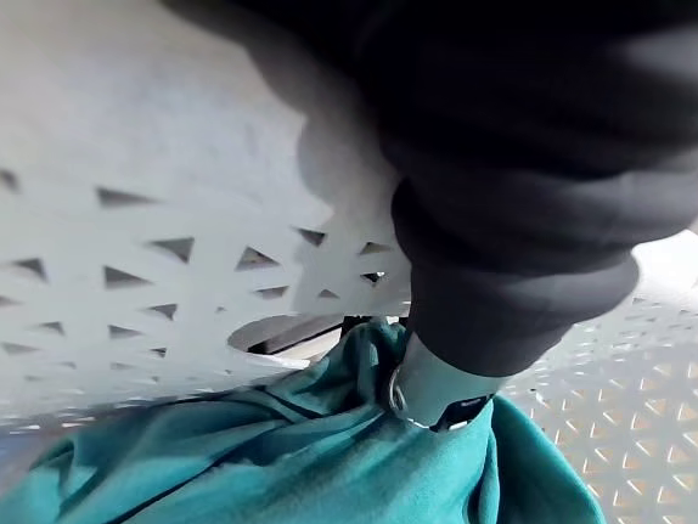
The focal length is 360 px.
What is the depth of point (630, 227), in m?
0.058
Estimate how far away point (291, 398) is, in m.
0.114
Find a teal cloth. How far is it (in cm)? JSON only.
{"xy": [294, 497], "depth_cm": 9.2}
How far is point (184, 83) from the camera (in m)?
0.046
